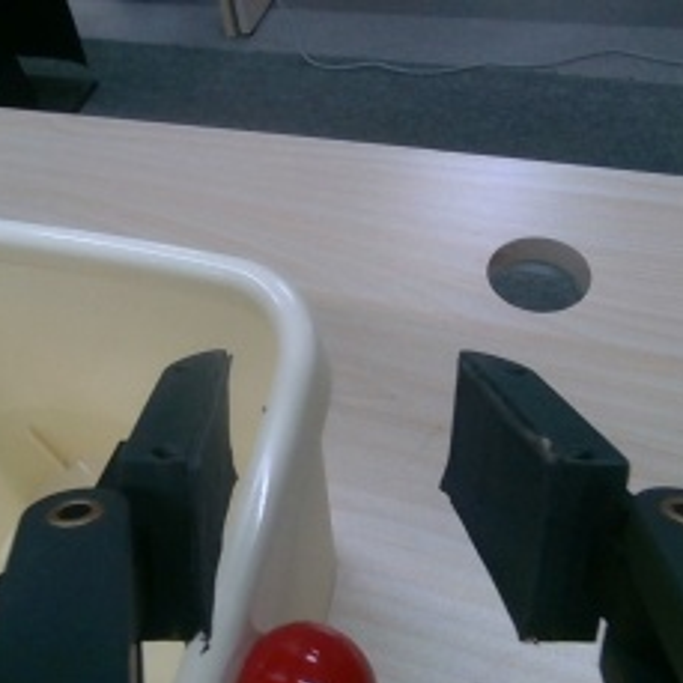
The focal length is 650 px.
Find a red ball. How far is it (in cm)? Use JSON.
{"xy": [308, 678], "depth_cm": 10.4}
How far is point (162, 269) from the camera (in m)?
0.164
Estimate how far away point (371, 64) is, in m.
1.518
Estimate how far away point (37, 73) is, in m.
1.599
